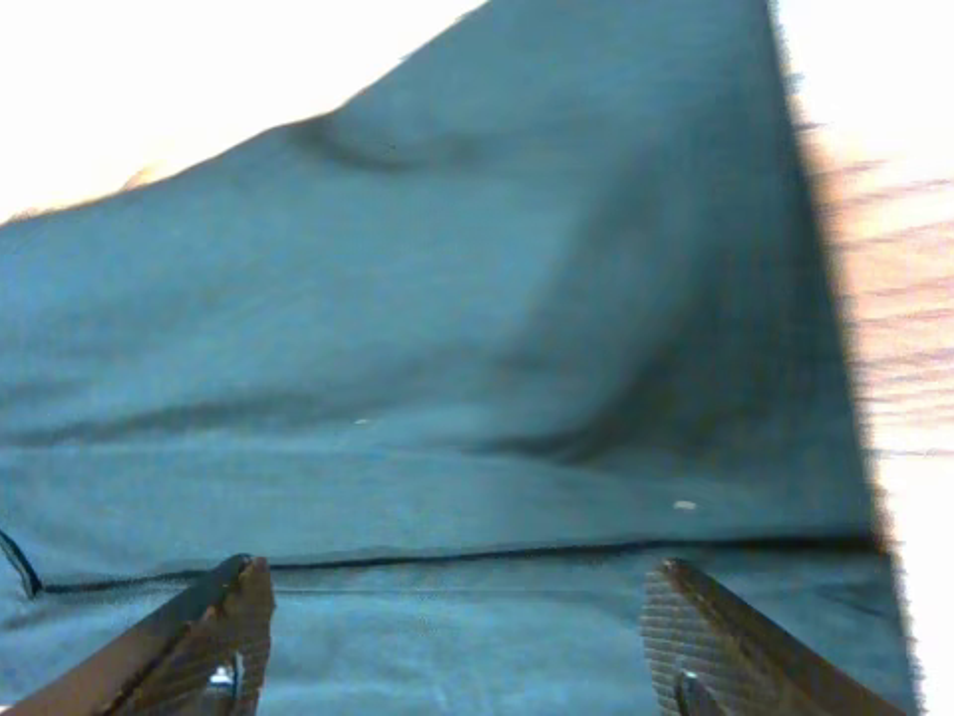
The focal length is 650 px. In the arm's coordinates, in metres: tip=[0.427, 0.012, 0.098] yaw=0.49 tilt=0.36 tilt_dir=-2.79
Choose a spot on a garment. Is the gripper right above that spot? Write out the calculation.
Garment: pixel (424, 357)
Going straight down, the gripper lands at: (583, 350)
Gap right in the image ≈ -0.049 m
Gap up in the image ≈ -0.010 m
Image right, in the arm's axes = (cos(yaw), sin(yaw)) = (cos(0.49), sin(0.49)) = (0.882, 0.471)
Image up, in the arm's axes = (-sin(yaw), cos(yaw)) = (-0.471, 0.882)
Move = gap right × image right + gap up × image up = -0.049 × (0.882, 0.471) + (-0.010) × (-0.471, 0.882) = (-0.039, -0.032) m
Target = tip + move = (0.427, 0.012) + (-0.039, -0.032) = (0.388, -0.020) m
Length of the move = √((-0.039)² + (-0.032)²) = 0.050 m
Lined up (within 0.02 m)? 0.050 ≥ 0.02, so no
